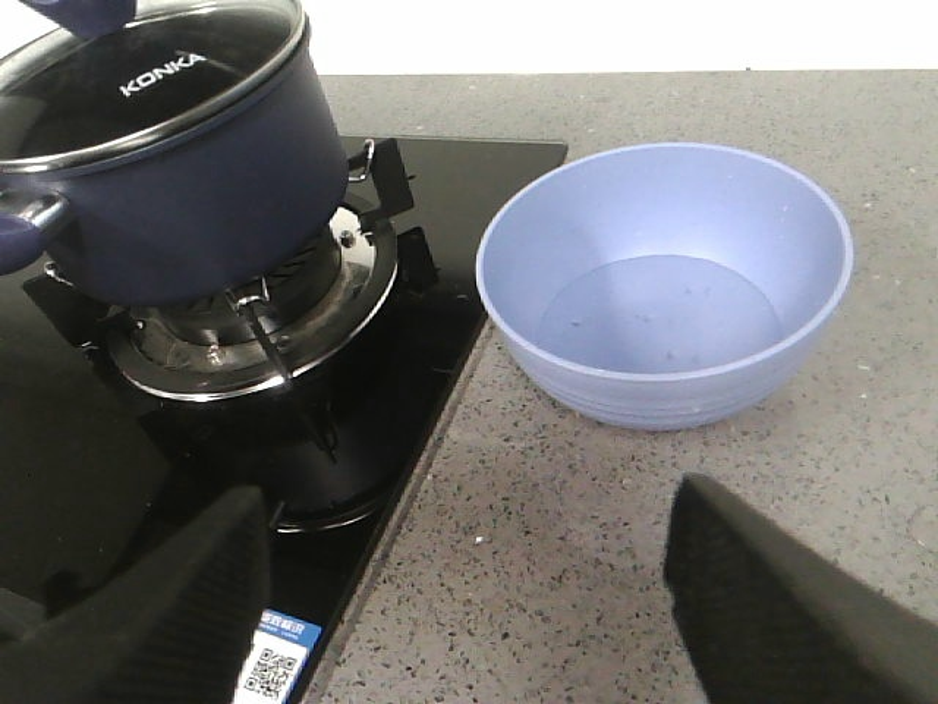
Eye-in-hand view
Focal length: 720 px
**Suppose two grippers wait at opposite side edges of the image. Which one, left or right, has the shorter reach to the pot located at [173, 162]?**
left

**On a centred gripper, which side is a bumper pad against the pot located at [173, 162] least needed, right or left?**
right

